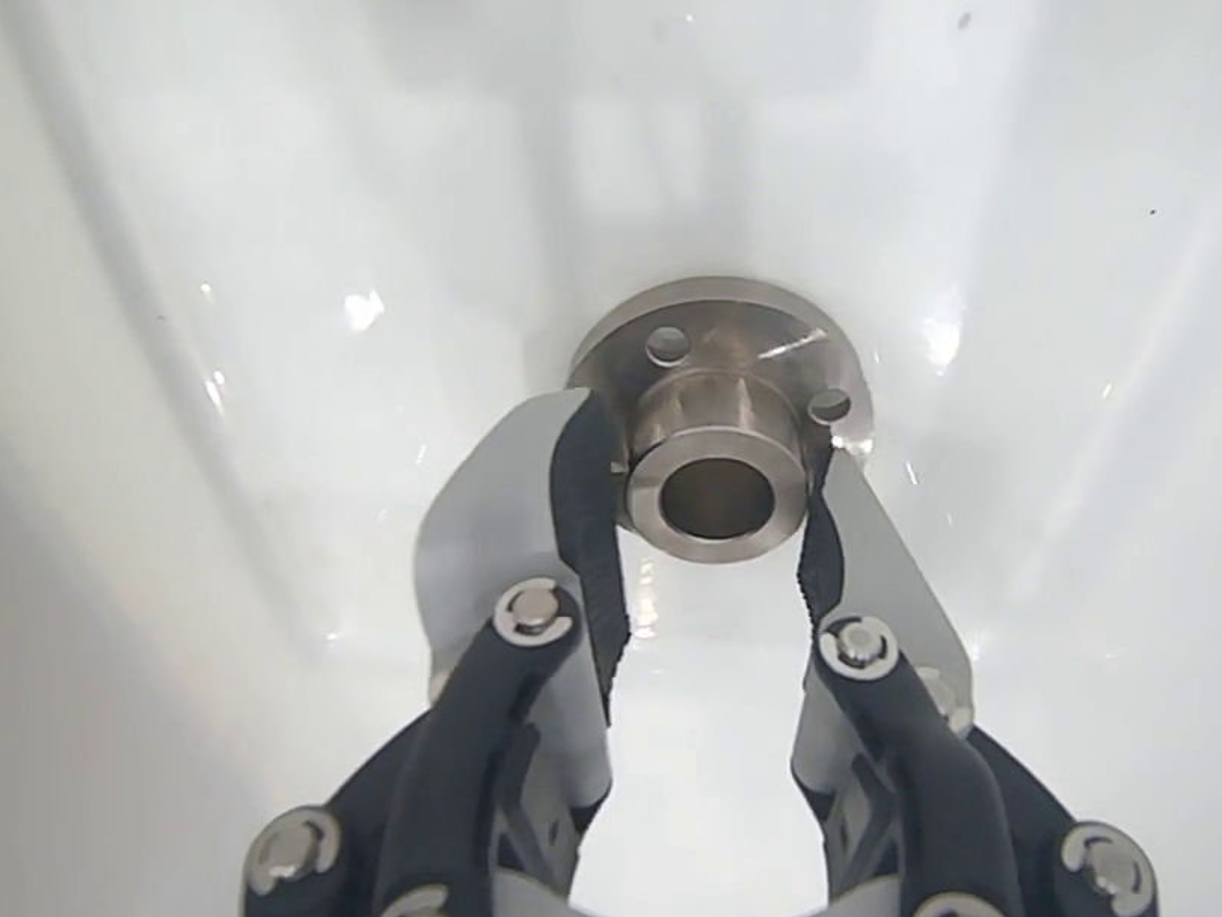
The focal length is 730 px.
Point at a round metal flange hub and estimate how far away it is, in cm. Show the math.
Position in the image: (729, 385)
Opposite edges: (679, 282), (780, 542)
Apparent span = sqrt((780 - 679)**2 + (542 - 282)**2) = 279 px
Physical span ~ 4.9 cm
Depth = focal length * physical span / apparent span = 730 * 4.9 / 279 = 12.8 cm
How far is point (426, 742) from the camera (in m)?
0.076
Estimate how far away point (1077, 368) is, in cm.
13.0
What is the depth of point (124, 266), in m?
0.115
